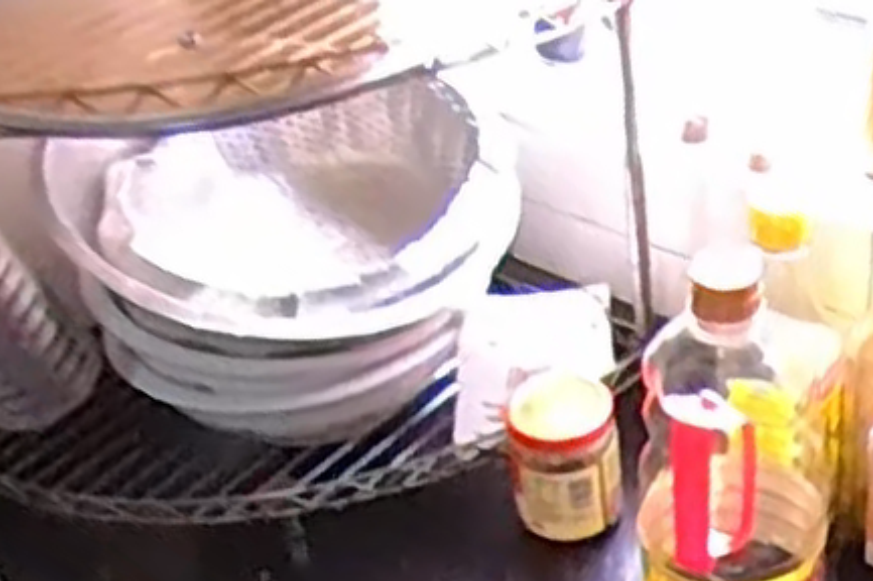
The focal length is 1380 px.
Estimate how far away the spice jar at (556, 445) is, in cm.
84.9
